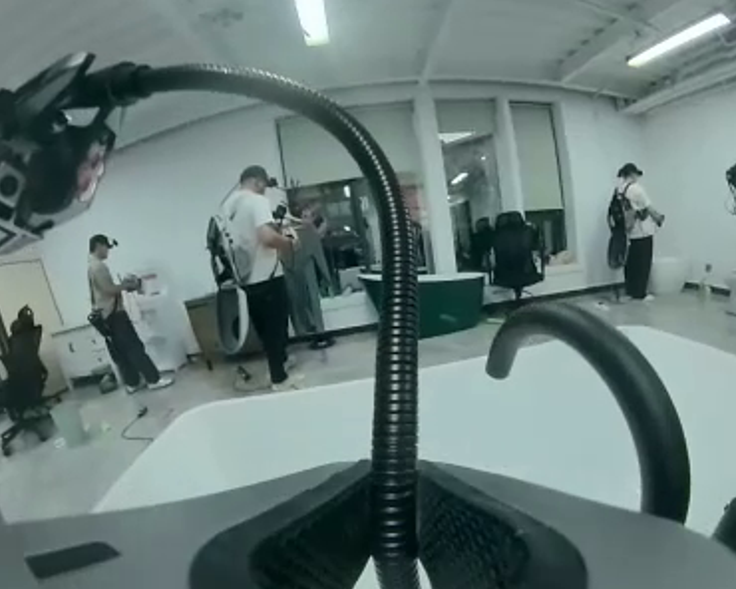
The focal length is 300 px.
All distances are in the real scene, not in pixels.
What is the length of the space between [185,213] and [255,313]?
72.14 inches

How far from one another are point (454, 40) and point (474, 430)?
3.185 meters

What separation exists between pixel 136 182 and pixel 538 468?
4.253 metres

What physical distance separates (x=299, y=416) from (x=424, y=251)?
2.911 meters

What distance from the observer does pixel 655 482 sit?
0.262ft

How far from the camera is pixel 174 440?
24.63 inches

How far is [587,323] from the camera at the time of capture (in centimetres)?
13.5

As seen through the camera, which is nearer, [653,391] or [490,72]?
[653,391]

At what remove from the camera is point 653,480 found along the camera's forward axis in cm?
8.1

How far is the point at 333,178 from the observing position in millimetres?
3202

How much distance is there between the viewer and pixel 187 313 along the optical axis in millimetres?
2685

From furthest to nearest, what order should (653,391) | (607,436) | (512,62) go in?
(512,62), (607,436), (653,391)

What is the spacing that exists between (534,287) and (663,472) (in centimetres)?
368.7

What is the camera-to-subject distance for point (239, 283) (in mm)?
2022

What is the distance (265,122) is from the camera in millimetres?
2959

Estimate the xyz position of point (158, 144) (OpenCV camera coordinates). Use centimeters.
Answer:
(-238.0, -169.3, 290.7)

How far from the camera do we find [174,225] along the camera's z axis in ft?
10.019

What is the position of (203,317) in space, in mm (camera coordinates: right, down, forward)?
(-1561, 202, 2710)

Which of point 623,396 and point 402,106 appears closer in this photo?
point 623,396

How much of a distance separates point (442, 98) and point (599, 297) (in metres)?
3.001

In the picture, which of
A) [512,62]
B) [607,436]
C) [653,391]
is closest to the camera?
[653,391]

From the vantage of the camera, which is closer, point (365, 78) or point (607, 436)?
point (607, 436)

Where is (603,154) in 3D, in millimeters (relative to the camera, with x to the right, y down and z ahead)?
(2957, -1866, 2995)
